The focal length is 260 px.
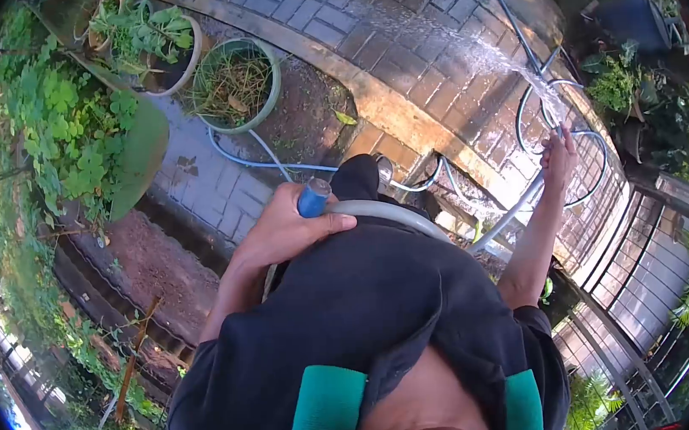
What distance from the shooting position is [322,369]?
0.131 meters

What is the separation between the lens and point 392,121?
1.148 metres

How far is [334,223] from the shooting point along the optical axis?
0.274 meters

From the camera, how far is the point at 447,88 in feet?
3.494

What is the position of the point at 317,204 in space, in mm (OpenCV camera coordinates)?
(-27, -10, 254)

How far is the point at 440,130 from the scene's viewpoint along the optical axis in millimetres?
1138

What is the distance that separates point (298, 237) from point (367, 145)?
101.4 centimetres

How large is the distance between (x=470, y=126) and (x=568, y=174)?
885 millimetres

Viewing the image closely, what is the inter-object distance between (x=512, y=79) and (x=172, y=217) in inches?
82.76

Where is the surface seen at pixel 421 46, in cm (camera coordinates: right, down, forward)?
(35.6, -77.5, 97.8)

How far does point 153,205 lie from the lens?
1.382 metres

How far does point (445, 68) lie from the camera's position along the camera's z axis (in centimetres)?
102.2

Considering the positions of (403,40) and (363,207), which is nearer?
(363,207)

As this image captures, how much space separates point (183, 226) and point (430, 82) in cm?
157.7

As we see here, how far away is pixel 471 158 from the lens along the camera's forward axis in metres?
1.177

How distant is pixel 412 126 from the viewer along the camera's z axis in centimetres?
114.9

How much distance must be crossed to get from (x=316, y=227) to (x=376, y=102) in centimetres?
101.7

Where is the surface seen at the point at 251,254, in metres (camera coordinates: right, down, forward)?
(-0.094, 0.041, 0.251)

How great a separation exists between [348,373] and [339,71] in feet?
3.881
